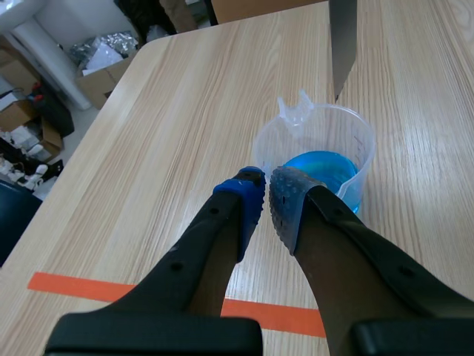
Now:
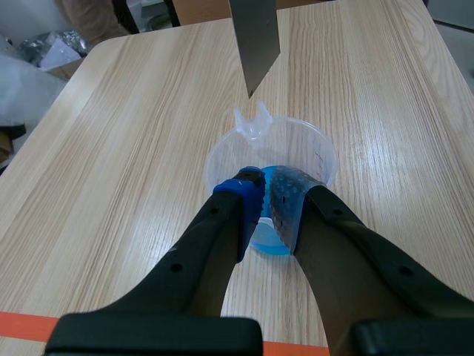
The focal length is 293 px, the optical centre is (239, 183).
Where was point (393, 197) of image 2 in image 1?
[432, 180]
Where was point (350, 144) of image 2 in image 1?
[389, 131]
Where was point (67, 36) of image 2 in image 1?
[111, 39]
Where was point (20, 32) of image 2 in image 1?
[70, 37]
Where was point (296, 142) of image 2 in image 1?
[336, 126]
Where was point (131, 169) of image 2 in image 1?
[180, 157]
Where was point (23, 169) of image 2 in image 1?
[85, 158]
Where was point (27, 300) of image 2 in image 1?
[95, 267]
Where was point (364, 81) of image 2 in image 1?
[403, 70]
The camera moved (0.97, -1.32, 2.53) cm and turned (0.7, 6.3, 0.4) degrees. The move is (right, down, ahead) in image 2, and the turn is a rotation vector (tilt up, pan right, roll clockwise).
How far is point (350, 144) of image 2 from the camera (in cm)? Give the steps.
Match in image 1: (389, 131)
Lens distortion: small
With the camera's turn undone = (389, 131) rotated by (-0.7, -6.3, -0.4) degrees = (350, 136)
Disparity in y = 136 - 144 = -8 px, too small to triangulate
Estimated depth ≈ 31.0 cm
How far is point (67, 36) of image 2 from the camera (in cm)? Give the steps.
Match in image 1: (111, 39)
Lens distortion: small
With the camera's turn undone = (111, 39) rotated by (-0.7, -6.3, -0.4) degrees = (70, 36)
Disparity in x = 70 - 67 = 3 px, too small to triangulate
Estimated depth ≈ 205.9 cm
